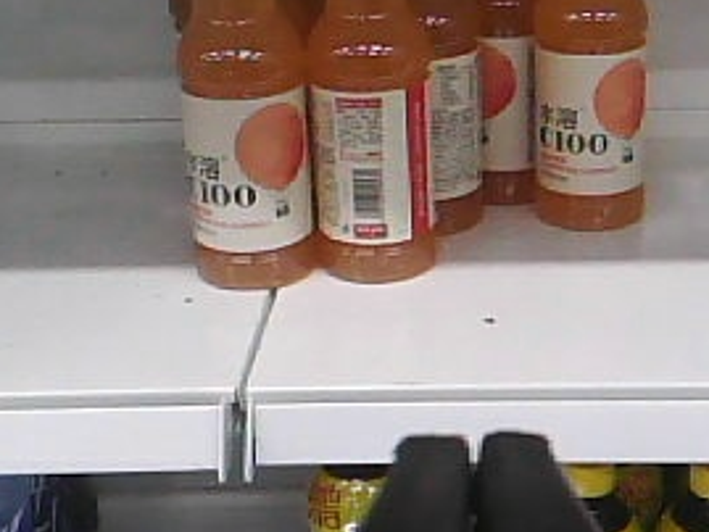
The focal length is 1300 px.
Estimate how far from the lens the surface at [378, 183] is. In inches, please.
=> About 26.0 in.
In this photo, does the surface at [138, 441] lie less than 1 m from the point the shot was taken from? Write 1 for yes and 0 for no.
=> 1
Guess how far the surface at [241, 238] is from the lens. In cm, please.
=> 67.5 cm from the camera.
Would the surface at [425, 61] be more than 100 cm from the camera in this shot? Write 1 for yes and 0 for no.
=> 0
